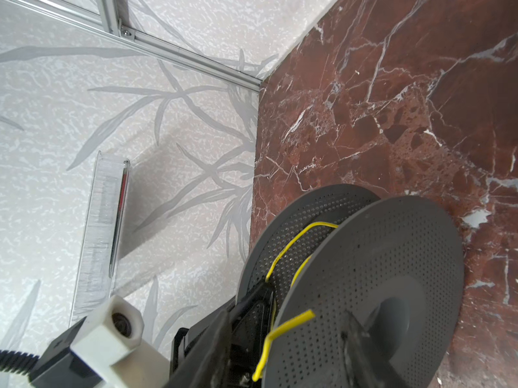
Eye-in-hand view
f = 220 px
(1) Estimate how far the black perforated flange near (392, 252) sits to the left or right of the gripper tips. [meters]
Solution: Right: 0.077 meters
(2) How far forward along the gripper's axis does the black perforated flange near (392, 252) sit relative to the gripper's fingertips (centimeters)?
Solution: Around 5.4 centimeters
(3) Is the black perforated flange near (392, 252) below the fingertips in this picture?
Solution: No
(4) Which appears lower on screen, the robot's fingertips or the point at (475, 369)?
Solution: The point at (475, 369)
